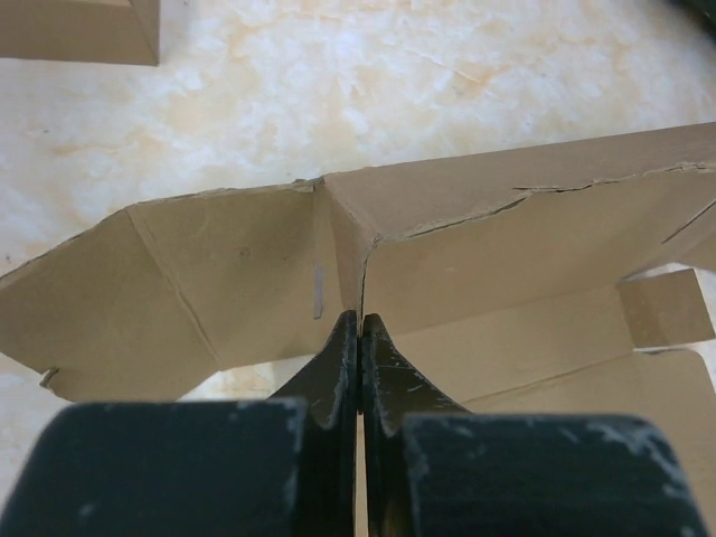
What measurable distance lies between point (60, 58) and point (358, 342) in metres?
0.333

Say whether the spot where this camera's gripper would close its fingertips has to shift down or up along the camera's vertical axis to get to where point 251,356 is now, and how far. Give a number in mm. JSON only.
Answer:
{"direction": "down", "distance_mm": 38}

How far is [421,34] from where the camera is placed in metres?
0.375

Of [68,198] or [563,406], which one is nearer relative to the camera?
[68,198]

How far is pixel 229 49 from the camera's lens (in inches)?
13.34

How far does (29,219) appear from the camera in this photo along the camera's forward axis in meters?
0.289

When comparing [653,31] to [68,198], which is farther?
[653,31]

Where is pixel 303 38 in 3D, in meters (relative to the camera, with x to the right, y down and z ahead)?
(-0.049, -0.187, 0.353)

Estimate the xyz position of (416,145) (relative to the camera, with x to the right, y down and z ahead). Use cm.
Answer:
(4.3, -10.0, 35.4)

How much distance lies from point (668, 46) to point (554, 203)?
1.120ft

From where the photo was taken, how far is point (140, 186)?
0.307 m

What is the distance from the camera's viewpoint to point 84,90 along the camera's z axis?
0.312 meters

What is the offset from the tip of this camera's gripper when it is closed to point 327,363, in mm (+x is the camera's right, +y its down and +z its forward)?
(-9, 3, -48)

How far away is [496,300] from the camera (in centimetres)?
31.5

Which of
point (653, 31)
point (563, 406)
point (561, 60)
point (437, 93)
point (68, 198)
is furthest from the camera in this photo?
point (653, 31)

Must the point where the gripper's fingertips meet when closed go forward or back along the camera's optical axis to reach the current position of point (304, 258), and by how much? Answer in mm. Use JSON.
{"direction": "forward", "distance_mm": 52}

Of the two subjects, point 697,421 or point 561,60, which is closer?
point 697,421

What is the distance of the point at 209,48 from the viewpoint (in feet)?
1.102

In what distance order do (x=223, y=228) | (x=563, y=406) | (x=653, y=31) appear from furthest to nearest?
(x=653, y=31) → (x=563, y=406) → (x=223, y=228)

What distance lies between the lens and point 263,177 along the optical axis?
0.325 metres

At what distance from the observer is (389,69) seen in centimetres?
36.2

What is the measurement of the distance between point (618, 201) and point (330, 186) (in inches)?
7.09

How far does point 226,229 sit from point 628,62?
43.3cm

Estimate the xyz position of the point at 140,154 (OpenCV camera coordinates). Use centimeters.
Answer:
(-16.0, -8.2, 31.1)

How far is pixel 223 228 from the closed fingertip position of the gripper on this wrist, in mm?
68

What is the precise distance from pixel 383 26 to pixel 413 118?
0.087 meters

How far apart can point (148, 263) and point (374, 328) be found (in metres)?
0.101
